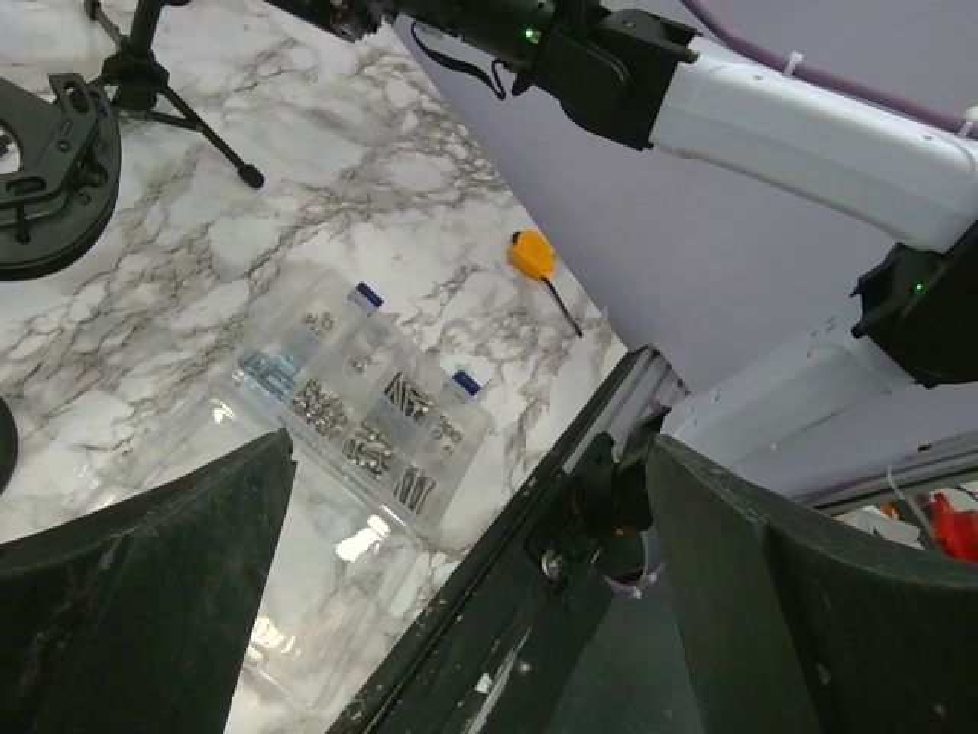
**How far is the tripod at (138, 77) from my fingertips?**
446 millimeters.

